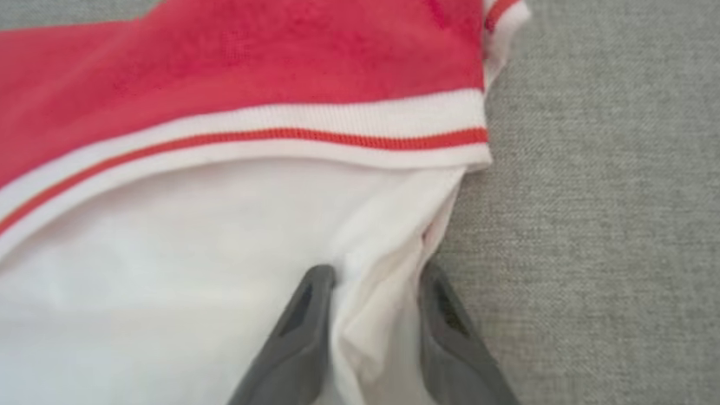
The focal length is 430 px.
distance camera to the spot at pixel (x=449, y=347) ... 2.7 inches
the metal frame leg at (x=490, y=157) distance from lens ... not visible
